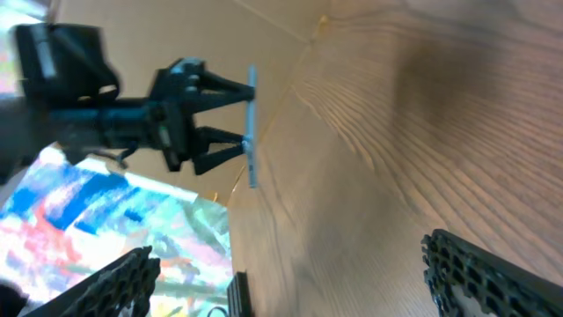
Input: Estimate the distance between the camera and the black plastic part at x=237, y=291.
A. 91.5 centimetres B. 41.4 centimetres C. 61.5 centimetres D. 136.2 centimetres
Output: C.
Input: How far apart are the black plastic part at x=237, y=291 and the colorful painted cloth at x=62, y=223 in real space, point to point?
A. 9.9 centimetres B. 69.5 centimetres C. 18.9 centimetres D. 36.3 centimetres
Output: B.
